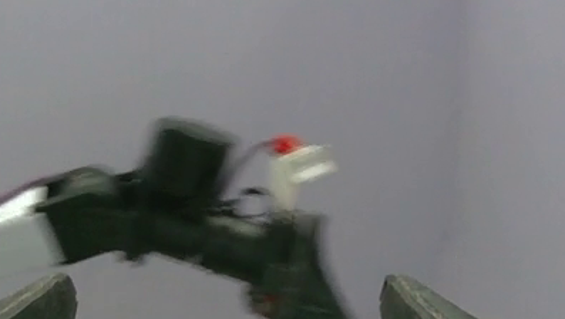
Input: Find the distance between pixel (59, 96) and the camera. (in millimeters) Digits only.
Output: 791
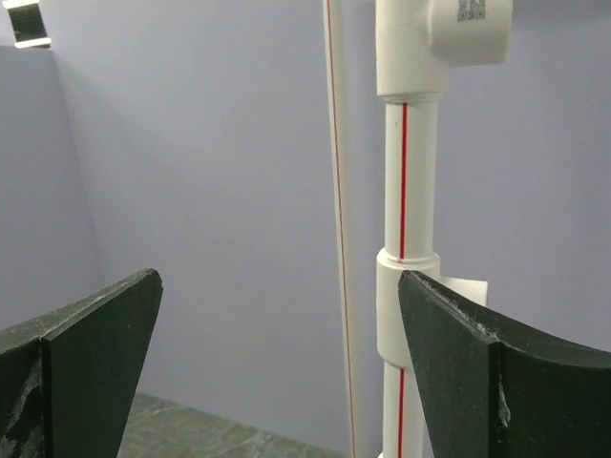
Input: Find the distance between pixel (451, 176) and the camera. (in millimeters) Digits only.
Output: 644
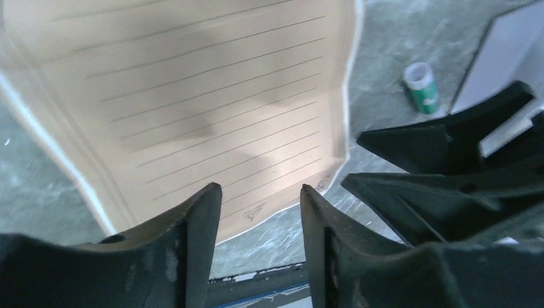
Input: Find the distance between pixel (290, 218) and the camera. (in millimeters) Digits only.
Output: 294
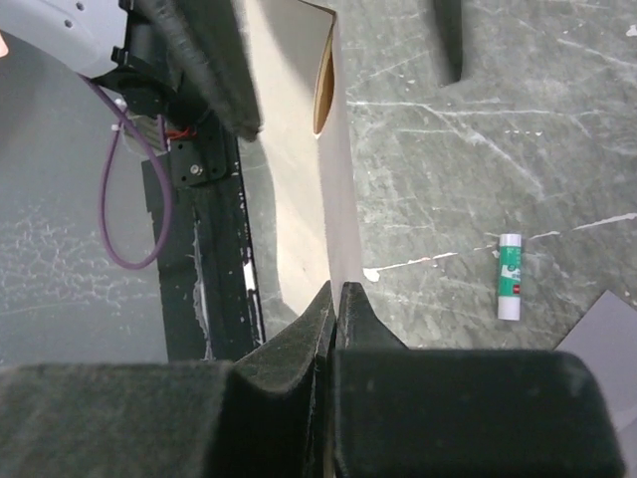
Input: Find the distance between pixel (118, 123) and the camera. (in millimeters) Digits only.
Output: 568
